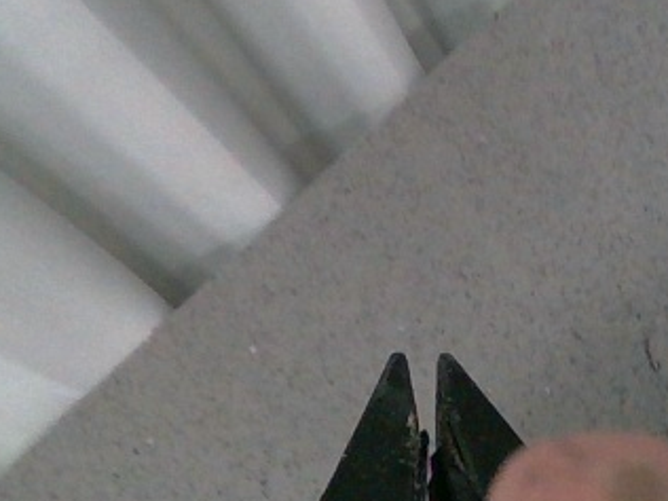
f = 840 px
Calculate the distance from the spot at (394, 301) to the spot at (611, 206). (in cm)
12 cm
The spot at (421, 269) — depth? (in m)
0.46 m
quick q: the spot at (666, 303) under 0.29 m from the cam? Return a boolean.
false
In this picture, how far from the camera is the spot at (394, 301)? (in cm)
46 cm
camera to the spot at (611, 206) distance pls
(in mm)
432 mm
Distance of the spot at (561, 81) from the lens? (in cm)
48 cm
